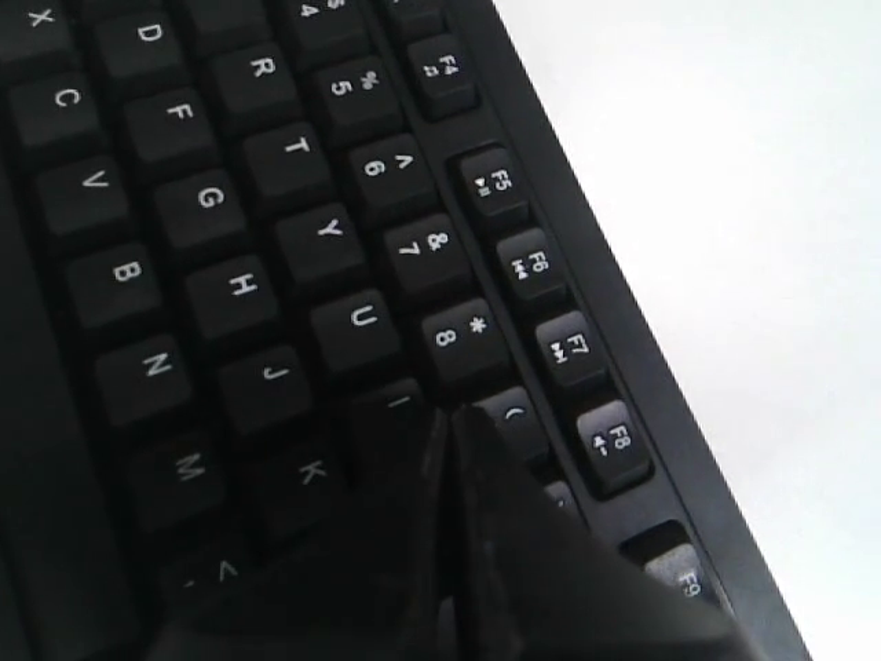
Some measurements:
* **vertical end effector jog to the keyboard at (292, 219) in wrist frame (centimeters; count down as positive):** -4.2
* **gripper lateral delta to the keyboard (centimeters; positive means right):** -3.0
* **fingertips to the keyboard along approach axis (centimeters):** 3.0
